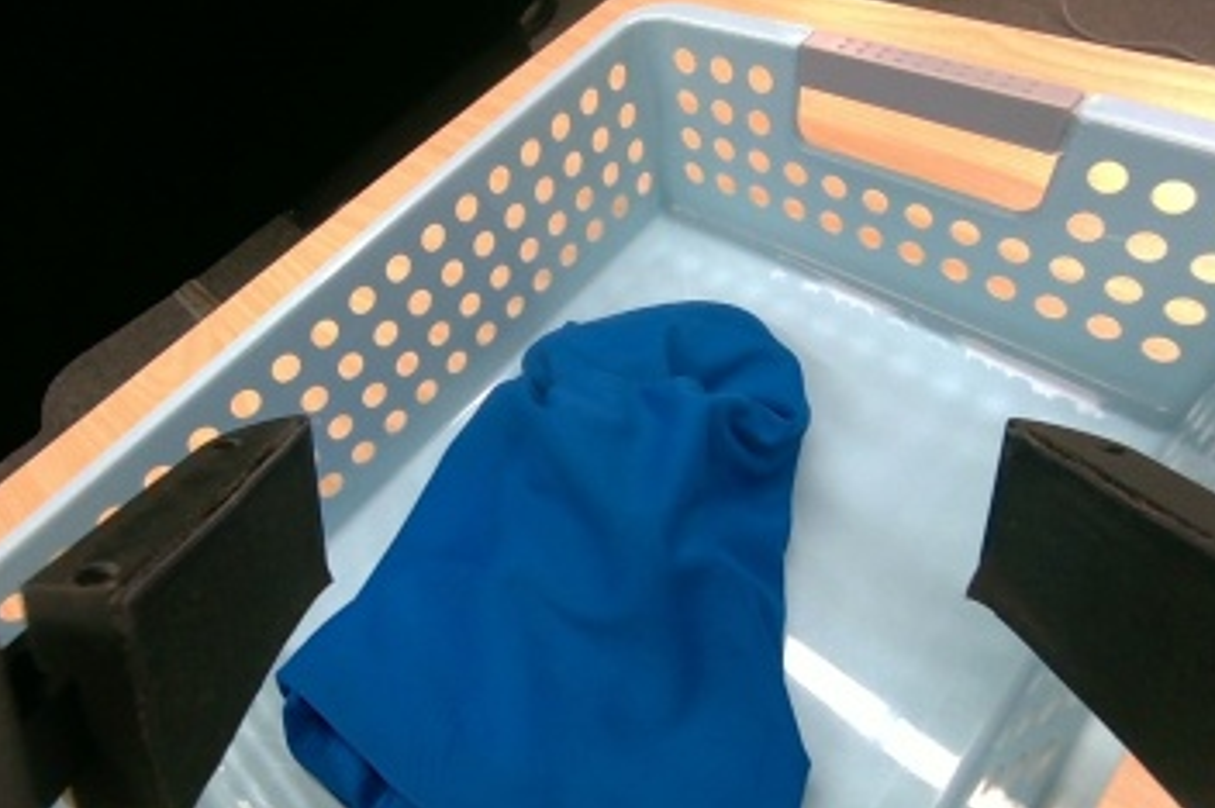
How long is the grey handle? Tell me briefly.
About 7.5 centimetres.
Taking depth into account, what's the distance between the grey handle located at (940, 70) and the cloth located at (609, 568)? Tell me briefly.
About 16.1 centimetres.
